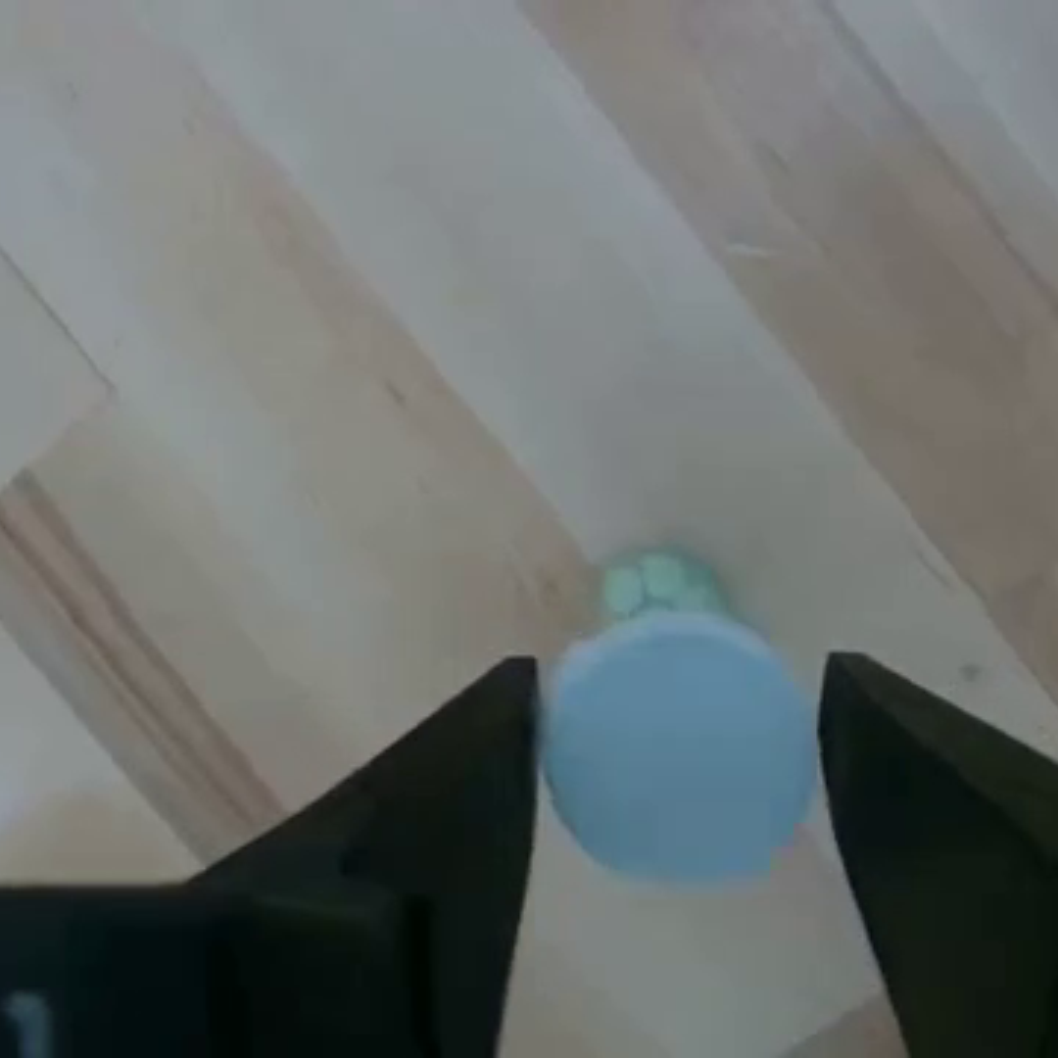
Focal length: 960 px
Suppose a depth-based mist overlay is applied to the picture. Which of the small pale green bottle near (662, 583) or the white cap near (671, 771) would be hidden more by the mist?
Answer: the small pale green bottle
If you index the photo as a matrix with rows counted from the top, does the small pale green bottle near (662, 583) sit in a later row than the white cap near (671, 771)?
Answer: no
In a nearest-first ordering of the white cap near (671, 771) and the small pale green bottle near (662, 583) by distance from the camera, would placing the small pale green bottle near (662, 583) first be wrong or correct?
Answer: wrong
